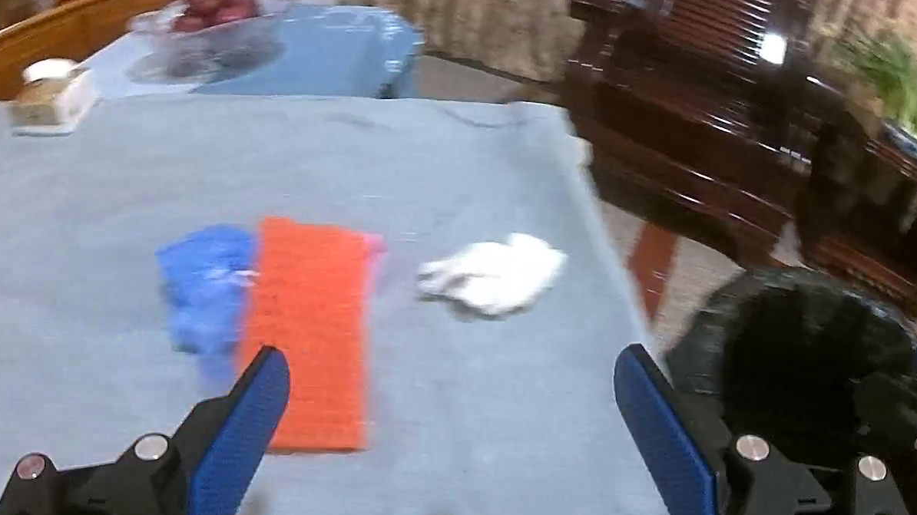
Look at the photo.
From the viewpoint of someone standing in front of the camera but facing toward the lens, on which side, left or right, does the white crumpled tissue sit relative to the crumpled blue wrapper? left
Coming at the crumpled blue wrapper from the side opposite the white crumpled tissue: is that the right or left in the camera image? left
